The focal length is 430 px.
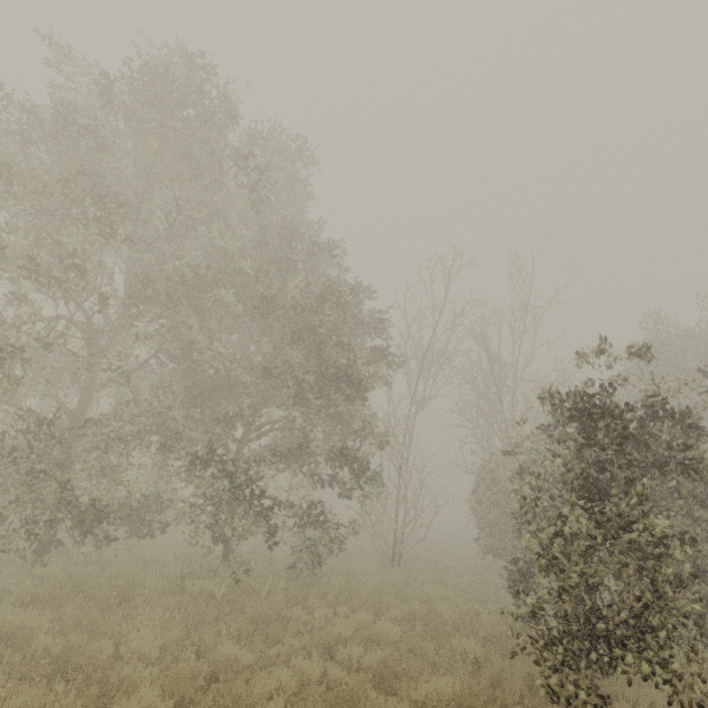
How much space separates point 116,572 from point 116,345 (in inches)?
287

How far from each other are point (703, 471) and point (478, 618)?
7.99 metres

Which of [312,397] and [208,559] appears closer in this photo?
[312,397]

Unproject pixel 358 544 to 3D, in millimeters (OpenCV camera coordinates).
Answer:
(320, 10511, 24107)

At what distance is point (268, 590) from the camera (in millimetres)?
11980

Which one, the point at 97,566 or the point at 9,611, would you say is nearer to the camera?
the point at 9,611

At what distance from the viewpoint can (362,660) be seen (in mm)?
7261

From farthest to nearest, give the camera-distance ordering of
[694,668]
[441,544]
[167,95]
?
[441,544] → [167,95] → [694,668]

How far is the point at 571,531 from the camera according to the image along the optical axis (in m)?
6.77

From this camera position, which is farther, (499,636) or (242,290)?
(242,290)

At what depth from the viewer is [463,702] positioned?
6118 mm

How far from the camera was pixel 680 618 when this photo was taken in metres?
6.15

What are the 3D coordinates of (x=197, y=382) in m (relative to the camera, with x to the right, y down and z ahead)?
(-4.80, 0.85, 13.53)

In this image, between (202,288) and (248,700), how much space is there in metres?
9.84

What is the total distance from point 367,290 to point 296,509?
762cm

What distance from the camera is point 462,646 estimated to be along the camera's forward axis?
8.48m

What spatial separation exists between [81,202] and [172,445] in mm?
6522

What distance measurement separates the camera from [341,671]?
724 centimetres

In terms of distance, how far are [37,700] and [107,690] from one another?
2.90 feet

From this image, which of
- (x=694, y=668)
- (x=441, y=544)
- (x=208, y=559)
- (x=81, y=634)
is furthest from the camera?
(x=441, y=544)

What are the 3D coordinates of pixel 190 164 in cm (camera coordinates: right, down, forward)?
(-446, -525, 1178)

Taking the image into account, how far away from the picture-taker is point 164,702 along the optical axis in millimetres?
5550

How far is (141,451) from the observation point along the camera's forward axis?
515 inches
